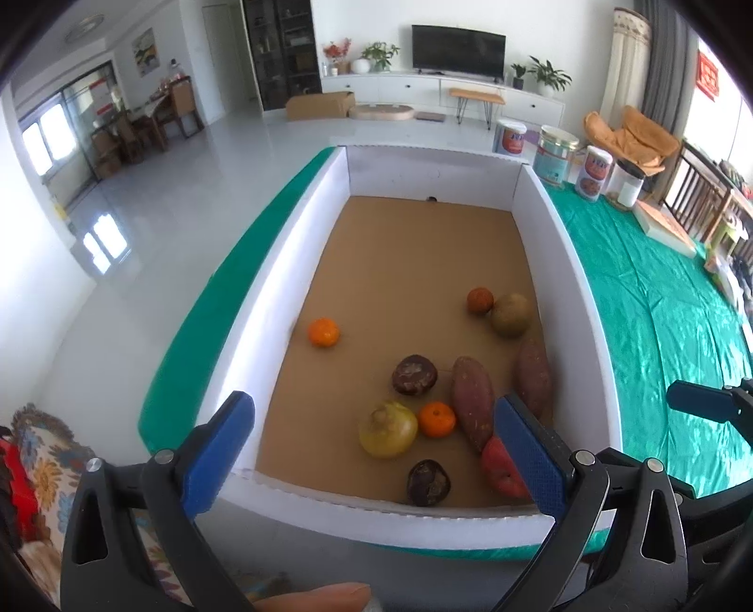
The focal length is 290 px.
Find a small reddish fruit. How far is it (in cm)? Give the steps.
Pixel: (480, 300)
Opposite edges: (480, 287), (480, 316)
Apparent span = 316 - 287 = 29 px
True span ~ 3.3 cm
Distance = focal length * true span / apparent span = 290 * 3.3 / 29 = 33.0 cm
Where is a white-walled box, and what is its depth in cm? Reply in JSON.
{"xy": [264, 301], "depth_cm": 24.0}
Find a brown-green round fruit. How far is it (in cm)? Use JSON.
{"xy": [511, 314], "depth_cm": 28.4}
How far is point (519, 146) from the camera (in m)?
0.47
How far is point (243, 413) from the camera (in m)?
0.10
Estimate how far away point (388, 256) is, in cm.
38.3
